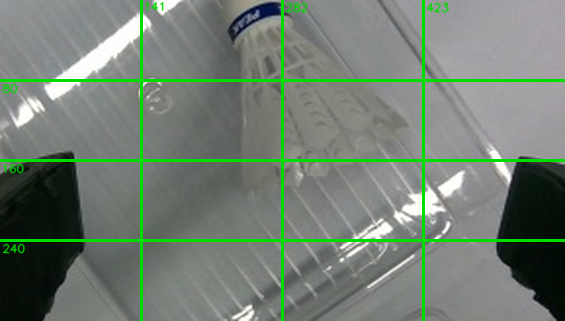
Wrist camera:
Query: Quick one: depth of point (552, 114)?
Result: 19.3cm.
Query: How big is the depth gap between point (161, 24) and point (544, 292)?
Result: 9.8cm.
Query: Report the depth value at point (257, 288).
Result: 19.6cm.
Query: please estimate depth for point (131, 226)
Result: 19.0cm.
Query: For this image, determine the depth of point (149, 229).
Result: 19.1cm.
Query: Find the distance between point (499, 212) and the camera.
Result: 19.7cm.
